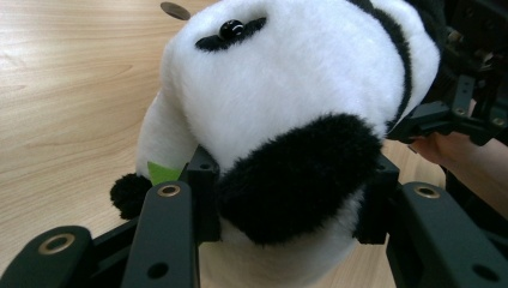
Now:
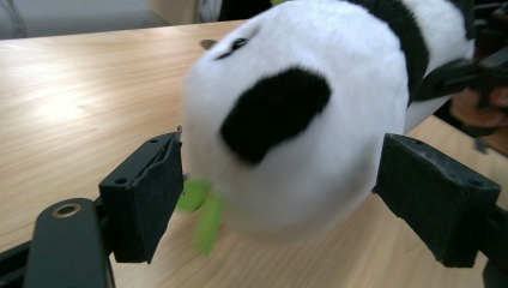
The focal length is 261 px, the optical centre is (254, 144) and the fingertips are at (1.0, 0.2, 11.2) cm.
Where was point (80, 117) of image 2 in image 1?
[4, 69]
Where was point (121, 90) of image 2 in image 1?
[60, 45]
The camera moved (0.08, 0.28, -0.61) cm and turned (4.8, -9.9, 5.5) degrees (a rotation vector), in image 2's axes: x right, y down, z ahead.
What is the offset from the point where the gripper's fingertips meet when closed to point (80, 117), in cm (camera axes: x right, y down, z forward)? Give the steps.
In image 1: (4, 69)
Lens distortion: small
Without the rotation = (4, 69) rotated by (-4.8, 9.9, -5.5) degrees = (78, 119)
Shift in x = 78 - 80 = -2 px, too small to triangulate
Depth ≈ 25.2 cm
Right of the camera = (x - centre x) * depth / focal length = (80 - 254) * 25.2 / 261 = -16.8 cm
Down from the camera = (y - centre y) * depth / focal length = (117 - 144) * 25.2 / 261 = -2.6 cm
From the fingertips = (right, down, depth) - fingertips = (-16.8, -2.6, 25.2) - (1.0, 0.2, 11.2) = (-17.8, -2.8, 14.0) cm
Between the fingers? no
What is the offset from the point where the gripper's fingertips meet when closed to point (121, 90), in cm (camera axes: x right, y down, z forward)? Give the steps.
In image 1: (60, 45)
Lens distortion: small
Without the rotation = (60, 45) rotated by (-4.8, 9.9, -5.5) degrees = (120, 92)
Shift in y = 92 - 90 = 2 px, too small to triangulate
Depth ≈ 29.6 cm
Right of the camera = (x - centre x) * depth / focal length = (121 - 254) * 29.6 / 261 = -15.1 cm
Down from the camera = (y - centre y) * depth / focal length = (90 - 144) * 29.6 / 261 = -6.1 cm
From the fingertips = (right, down, depth) - fingertips = (-15.1, -6.1, 29.6) - (1.0, 0.2, 11.2) = (-16.1, -6.3, 18.4) cm
Between the fingers? no
